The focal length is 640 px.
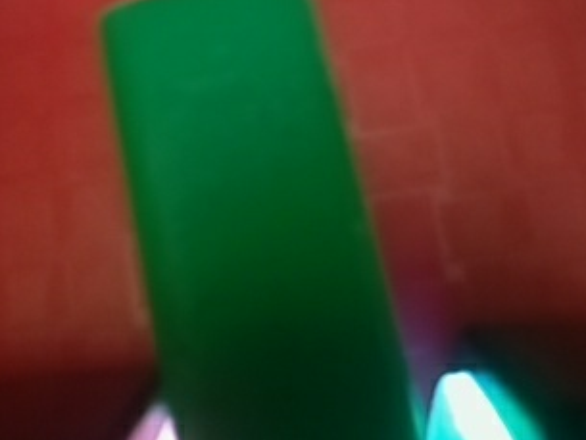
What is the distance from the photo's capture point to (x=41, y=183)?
0.072m

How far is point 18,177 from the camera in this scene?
0.072 m

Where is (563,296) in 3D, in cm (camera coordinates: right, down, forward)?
(2.9, 0.8, 6.7)

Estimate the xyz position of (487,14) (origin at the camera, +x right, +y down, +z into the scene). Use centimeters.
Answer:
(2.2, -2.3, 6.9)

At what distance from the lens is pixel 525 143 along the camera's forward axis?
6.8cm

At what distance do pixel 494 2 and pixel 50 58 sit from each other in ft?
0.168

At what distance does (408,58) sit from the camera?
6.9cm

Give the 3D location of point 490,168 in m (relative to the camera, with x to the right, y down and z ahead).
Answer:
(0.021, -0.005, 0.068)

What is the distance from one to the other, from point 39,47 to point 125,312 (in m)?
0.032

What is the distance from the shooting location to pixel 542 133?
0.221 feet

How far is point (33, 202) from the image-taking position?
0.072m

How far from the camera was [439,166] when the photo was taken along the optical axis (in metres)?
0.068

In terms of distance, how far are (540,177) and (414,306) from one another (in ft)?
0.064

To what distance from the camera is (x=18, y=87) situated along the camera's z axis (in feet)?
0.238

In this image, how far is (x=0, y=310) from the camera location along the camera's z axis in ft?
0.234
